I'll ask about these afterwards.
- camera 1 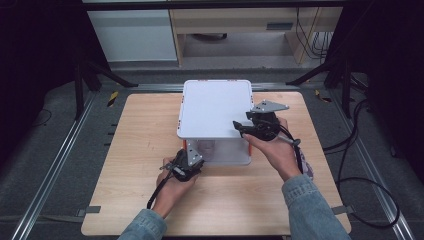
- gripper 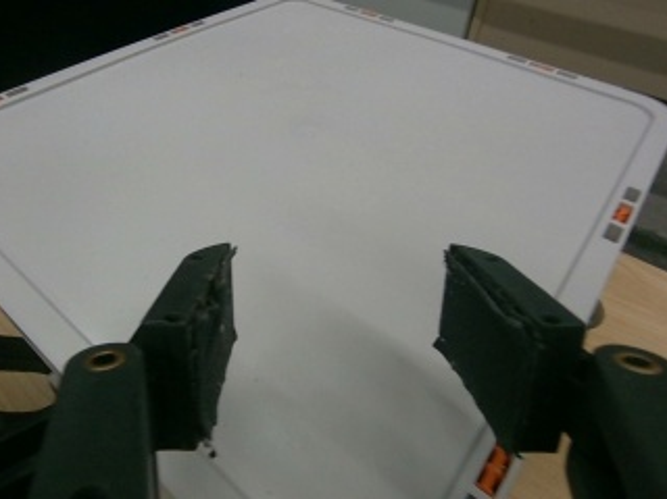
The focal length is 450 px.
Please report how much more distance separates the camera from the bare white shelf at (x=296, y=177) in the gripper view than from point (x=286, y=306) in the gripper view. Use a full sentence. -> The depth gap between point (x=286, y=306) in the gripper view and the farther bare white shelf at (x=296, y=177) in the gripper view is 0.041m.
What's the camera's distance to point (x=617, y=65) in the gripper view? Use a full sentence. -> The camera's distance to point (x=617, y=65) in the gripper view comes out to 1.201m.
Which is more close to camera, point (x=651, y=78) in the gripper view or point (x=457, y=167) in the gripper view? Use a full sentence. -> Of point (x=457, y=167) in the gripper view and point (x=651, y=78) in the gripper view, the one nearer the lens is point (x=457, y=167) in the gripper view.
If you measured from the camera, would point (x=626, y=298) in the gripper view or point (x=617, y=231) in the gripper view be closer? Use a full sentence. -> For point (x=626, y=298) in the gripper view versus point (x=617, y=231) in the gripper view, closer to the camera is point (x=617, y=231) in the gripper view.
